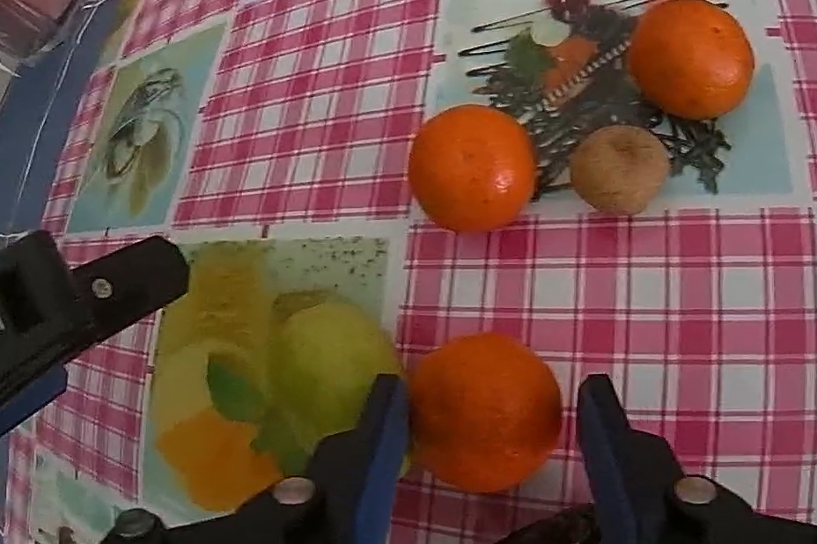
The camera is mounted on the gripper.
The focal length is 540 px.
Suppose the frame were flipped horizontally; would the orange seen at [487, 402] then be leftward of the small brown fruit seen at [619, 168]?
no
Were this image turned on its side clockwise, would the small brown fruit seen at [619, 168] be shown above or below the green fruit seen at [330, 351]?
below
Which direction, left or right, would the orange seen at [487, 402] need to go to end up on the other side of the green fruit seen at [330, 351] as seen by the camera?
left
